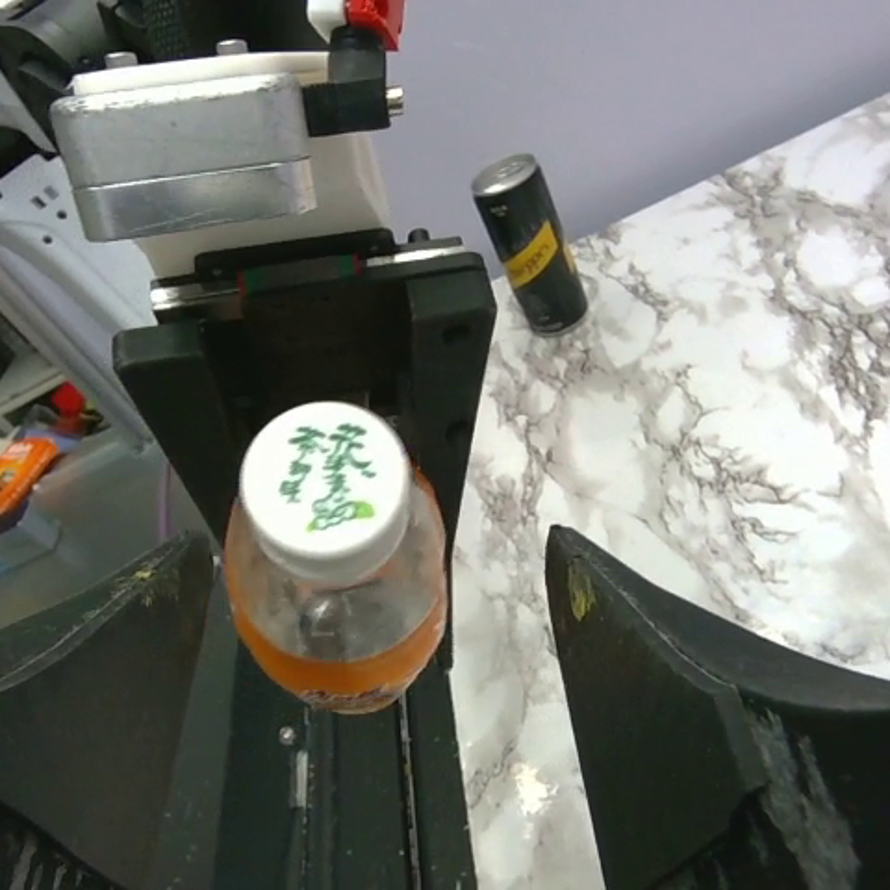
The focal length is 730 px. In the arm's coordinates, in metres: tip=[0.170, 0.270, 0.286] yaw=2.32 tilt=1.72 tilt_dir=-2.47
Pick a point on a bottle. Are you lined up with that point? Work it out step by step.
Bottle: pixel (336, 536)
Spot straight below the gripper: (375, 545)
Error right in the picture ≈ 0.003 m
Error up in the picture ≈ -0.017 m
Picture right, in the arm's axes = (cos(yaw), sin(yaw)) = (cos(2.32), sin(2.32)) = (-0.681, 0.732)
Picture up, in the arm's axes = (-sin(yaw), cos(yaw)) = (-0.732, -0.681)
Move = error right × picture right + error up × picture up = 0.003 × (-0.681, 0.732) + (-0.017) × (-0.732, -0.681) = (0.010, 0.014) m
Goal = tip + move = (0.170, 0.270) + (0.010, 0.014) = (0.180, 0.284) m
Distance to move = √(0.010² + 0.014²) = 0.017 m
Lined up (within 0.02 m)? 0.017 < 0.02, so yes
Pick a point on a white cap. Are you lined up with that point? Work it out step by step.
White cap: pixel (323, 473)
Spot straight below the gripper: (375, 545)
Error right in the picture ≈ 0.004 m
Error up in the picture ≈ -0.006 m, ignoring height (the point only appears above the landing spot because of the viewpoint)
Picture right, in the arm's axes = (cos(yaw), sin(yaw)) = (cos(2.32), sin(2.32)) = (-0.681, 0.732)
Picture up, in the arm's axes = (-sin(yaw), cos(yaw)) = (-0.732, -0.681)
Move = error right × picture right + error up × picture up = 0.004 × (-0.681, 0.732) + (-0.006) × (-0.732, -0.681) = (0.002, 0.007) m
Goal = tip + move = (0.170, 0.270) + (0.002, 0.007) = (0.172, 0.277) m
Distance to move = √(0.002² + 0.007²) = 0.007 m
Lined up (within 0.02 m)? 0.007 < 0.02, so yes
